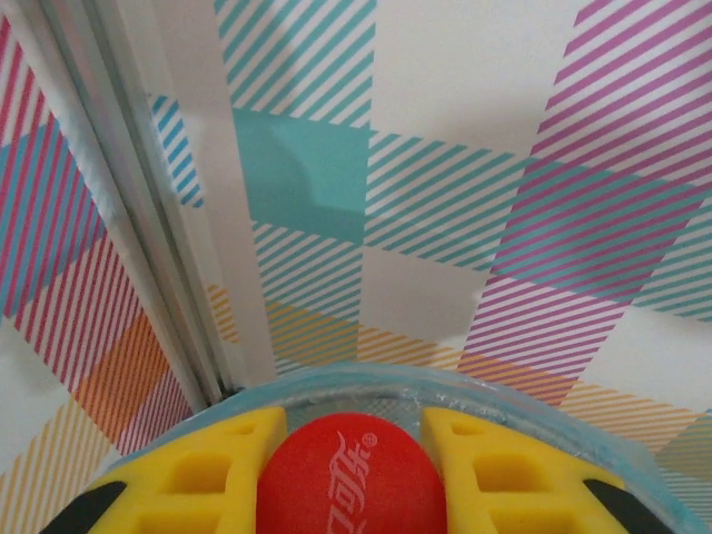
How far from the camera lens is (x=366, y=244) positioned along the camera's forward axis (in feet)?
1.005

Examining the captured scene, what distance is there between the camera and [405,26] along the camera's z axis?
0.205 m

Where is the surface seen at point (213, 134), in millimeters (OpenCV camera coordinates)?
(-88, -87, 282)

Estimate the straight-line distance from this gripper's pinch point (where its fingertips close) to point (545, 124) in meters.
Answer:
0.189

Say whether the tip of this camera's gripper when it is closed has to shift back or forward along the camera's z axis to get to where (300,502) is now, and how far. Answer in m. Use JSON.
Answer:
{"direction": "back", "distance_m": 0.021}

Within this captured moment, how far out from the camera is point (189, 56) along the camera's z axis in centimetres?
25.0

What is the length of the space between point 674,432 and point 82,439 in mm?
464

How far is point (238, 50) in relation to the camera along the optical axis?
239 mm

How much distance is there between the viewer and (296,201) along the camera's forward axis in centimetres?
30.0

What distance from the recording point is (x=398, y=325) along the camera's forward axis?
0.354 metres

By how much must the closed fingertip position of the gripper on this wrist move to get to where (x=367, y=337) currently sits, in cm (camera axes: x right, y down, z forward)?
(1.5, 2.4, 28.4)

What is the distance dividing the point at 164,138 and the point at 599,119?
26.2 cm

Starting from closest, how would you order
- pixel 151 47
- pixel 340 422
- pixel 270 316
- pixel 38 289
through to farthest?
pixel 340 422
pixel 151 47
pixel 38 289
pixel 270 316

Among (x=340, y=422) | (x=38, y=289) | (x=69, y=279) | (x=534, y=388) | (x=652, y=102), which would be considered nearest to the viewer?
(x=340, y=422)

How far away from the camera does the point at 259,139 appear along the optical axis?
274 millimetres

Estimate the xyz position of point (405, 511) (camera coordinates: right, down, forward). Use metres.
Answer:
(0.009, 0.040, 0.072)

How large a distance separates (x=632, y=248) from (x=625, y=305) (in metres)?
0.046

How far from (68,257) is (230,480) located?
285 mm

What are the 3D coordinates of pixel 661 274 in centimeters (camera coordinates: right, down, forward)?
(18.1, 0.3, 25.1)

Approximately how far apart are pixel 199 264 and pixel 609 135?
1.028 ft

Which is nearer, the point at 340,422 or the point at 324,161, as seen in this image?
the point at 340,422

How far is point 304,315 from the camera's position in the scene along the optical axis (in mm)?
383

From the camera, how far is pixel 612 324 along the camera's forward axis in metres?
0.287

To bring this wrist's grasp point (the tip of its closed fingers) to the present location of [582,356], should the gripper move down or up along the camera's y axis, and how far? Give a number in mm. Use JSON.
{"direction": "down", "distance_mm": 29}

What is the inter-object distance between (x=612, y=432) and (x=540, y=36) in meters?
0.320

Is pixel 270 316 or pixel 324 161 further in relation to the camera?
pixel 270 316

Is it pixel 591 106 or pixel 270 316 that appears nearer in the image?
pixel 591 106
